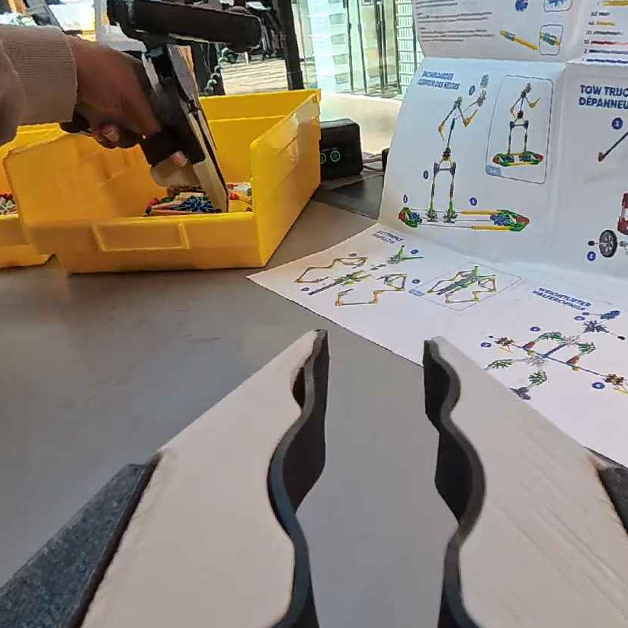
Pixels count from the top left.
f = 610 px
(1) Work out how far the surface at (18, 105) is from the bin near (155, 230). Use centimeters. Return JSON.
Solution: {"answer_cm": 13.5}
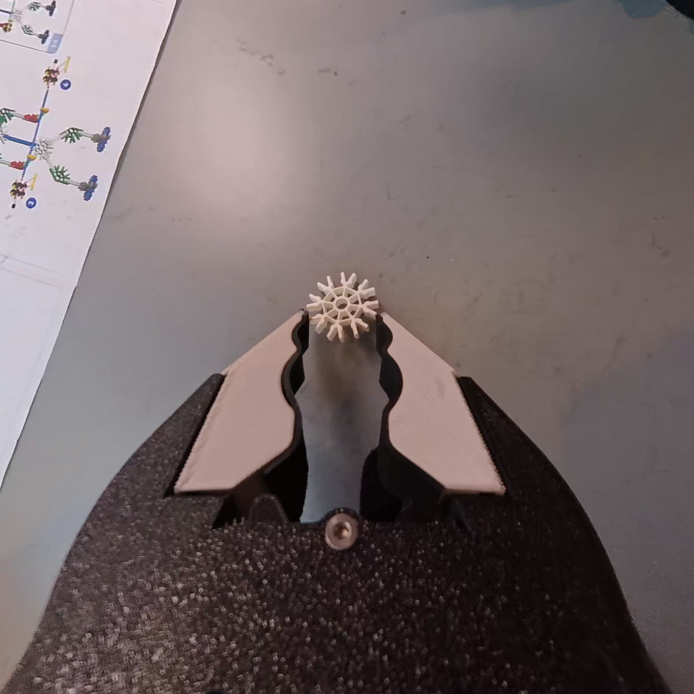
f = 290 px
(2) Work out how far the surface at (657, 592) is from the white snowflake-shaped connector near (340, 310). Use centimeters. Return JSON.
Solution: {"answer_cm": 21.2}
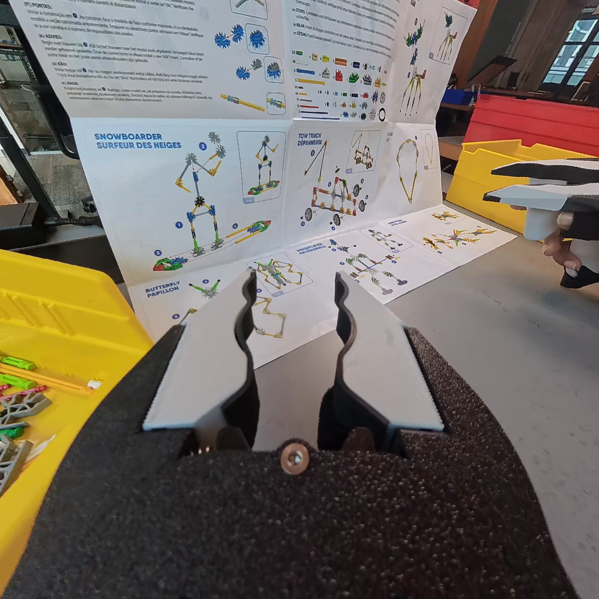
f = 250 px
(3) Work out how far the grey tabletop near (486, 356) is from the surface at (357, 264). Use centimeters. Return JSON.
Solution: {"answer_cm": 17.0}
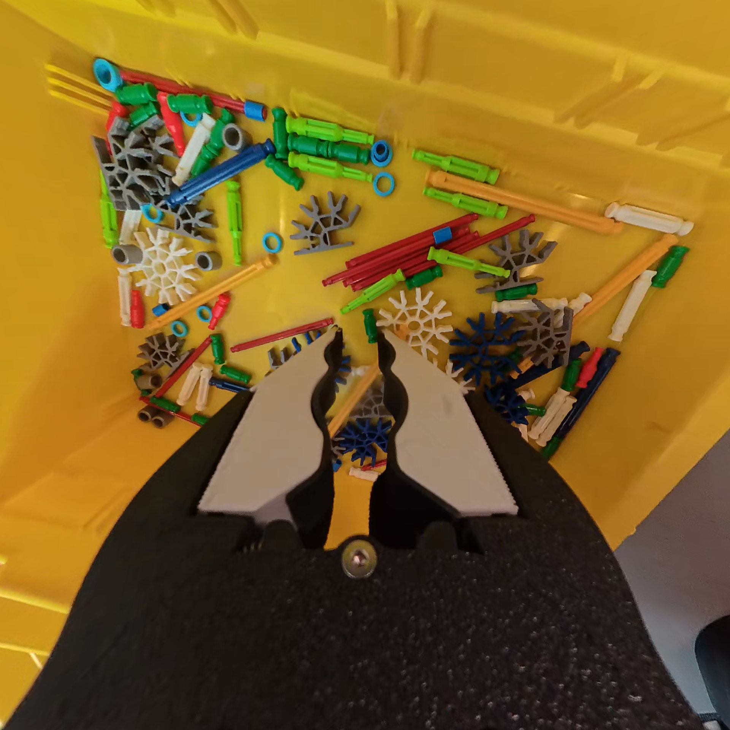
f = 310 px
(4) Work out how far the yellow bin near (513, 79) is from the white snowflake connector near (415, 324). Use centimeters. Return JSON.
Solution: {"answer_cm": 9.8}
